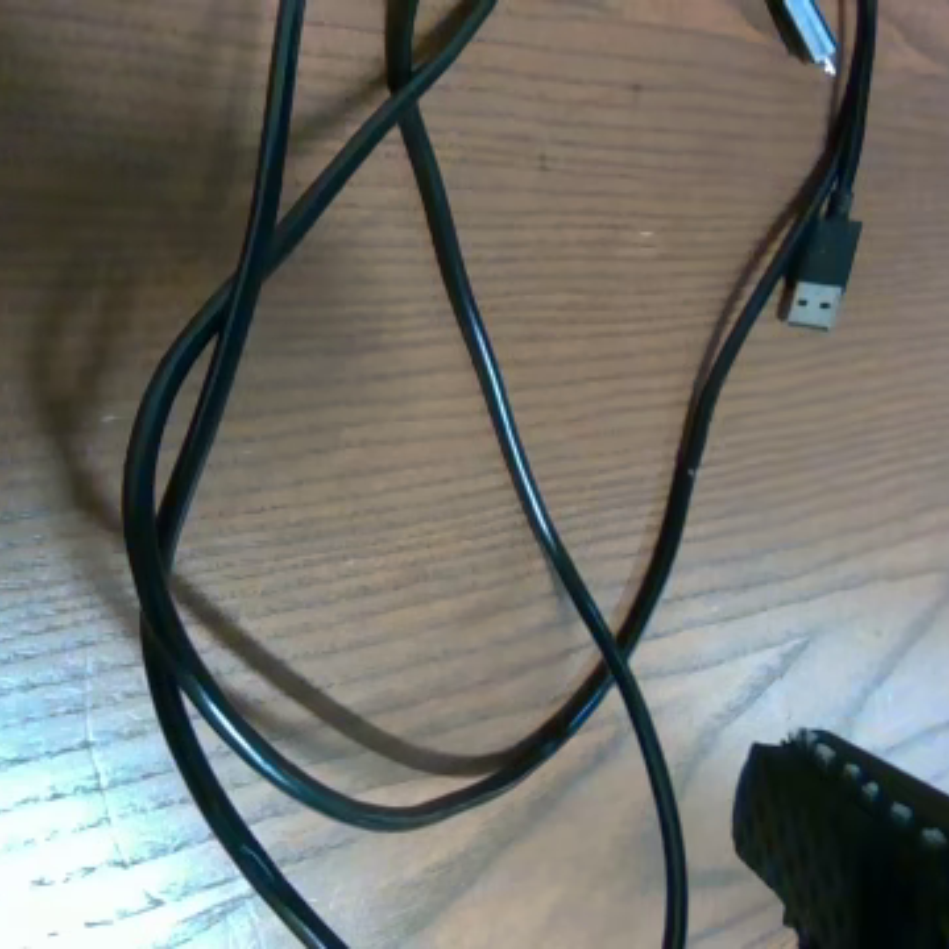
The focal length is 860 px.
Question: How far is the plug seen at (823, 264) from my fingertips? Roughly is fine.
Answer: about 23 centimetres

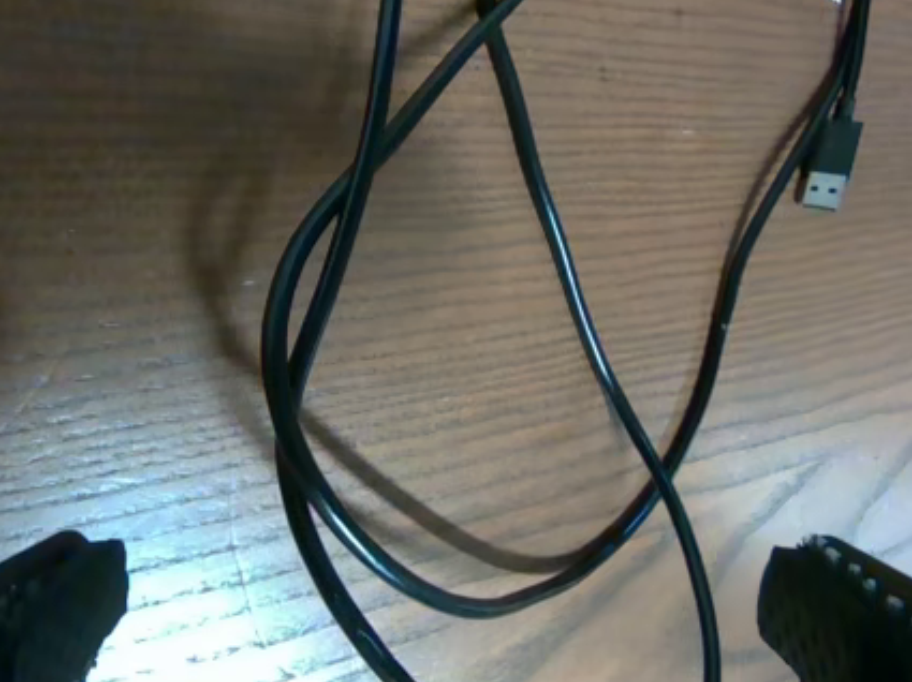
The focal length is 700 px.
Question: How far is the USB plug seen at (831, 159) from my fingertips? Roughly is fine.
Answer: about 23 centimetres

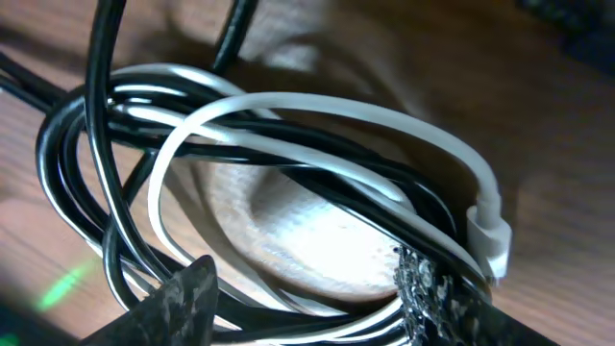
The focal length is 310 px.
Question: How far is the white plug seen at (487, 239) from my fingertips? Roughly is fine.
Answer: about 5 centimetres

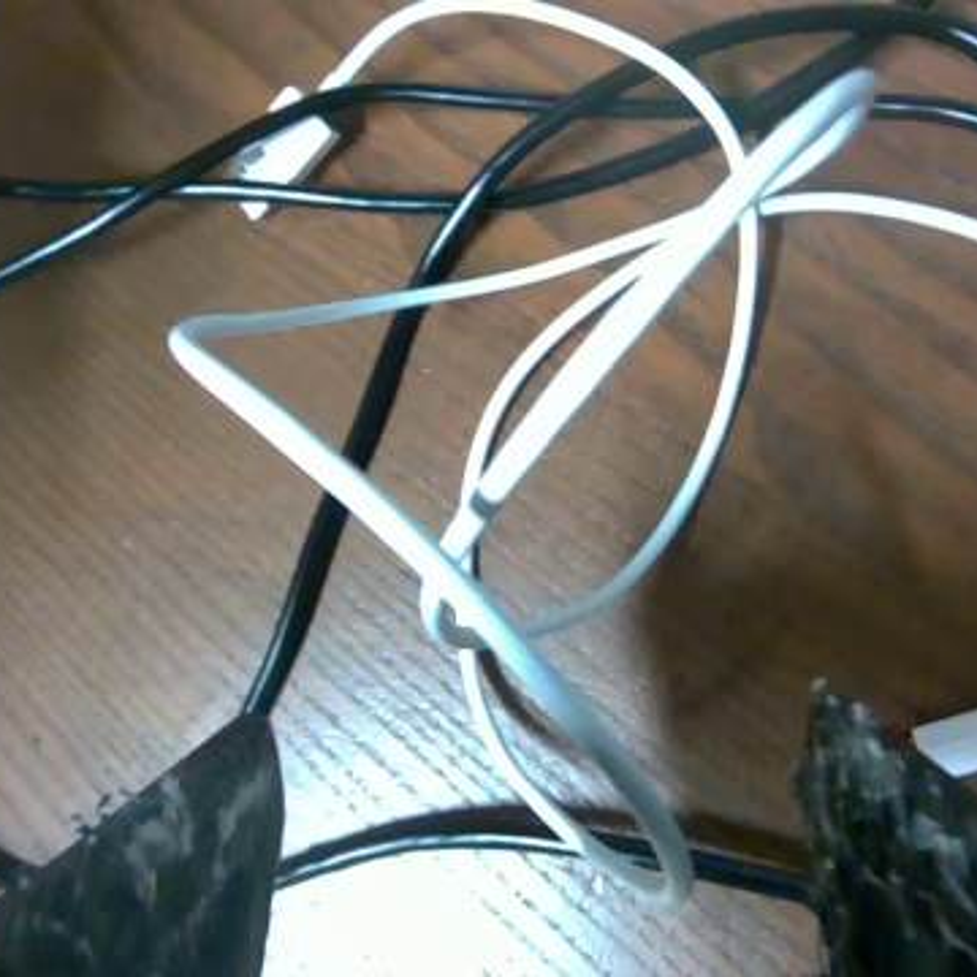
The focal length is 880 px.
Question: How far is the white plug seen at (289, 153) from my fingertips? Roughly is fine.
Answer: about 15 centimetres

